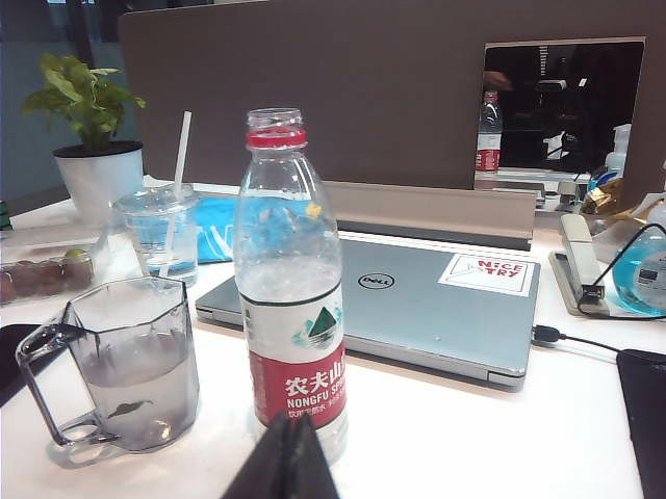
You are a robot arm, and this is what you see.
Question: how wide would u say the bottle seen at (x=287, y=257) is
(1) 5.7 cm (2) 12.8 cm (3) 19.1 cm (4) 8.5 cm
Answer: 1

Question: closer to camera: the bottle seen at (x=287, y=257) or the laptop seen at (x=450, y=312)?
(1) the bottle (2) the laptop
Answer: 1

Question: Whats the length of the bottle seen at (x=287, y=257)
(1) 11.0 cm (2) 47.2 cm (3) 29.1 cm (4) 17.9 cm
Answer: 4

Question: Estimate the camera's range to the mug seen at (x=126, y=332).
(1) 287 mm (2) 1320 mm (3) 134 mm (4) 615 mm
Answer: 1

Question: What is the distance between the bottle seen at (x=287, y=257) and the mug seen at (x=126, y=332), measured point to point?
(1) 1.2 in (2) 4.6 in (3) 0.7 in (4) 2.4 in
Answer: 2

